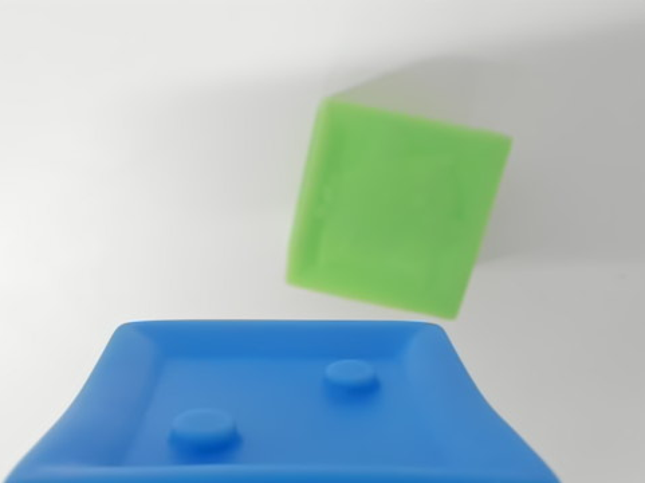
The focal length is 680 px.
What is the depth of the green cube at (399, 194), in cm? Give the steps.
Physical size ≈ 5.3 cm
Edge pixels: (377, 301), (416, 116)
Size in pixels = √((416 − 377)² + (301 − 116)²) = 189 px
Depth = focal length × physical size / size in pixels = 680 × 5.3 / 189 = 19.1 cm
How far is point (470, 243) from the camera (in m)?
0.20
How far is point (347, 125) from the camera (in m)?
0.19
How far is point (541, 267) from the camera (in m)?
0.25
